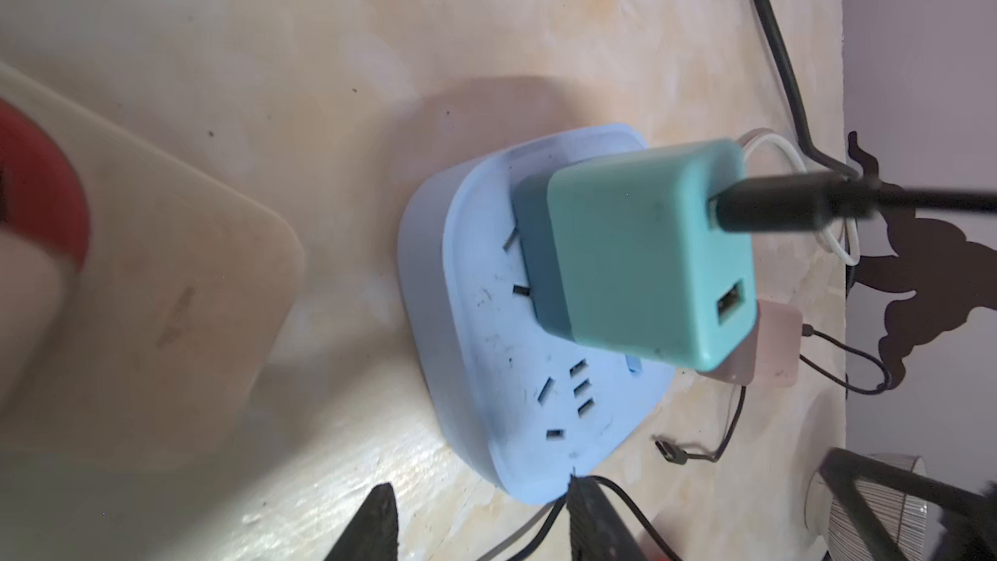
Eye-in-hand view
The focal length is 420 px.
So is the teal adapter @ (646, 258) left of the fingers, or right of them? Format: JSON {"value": "right"}
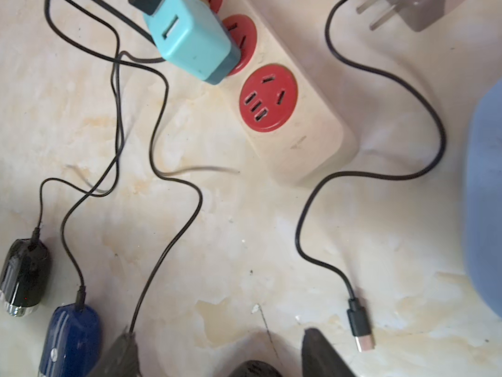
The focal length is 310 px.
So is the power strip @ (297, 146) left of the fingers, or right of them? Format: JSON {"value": "right"}
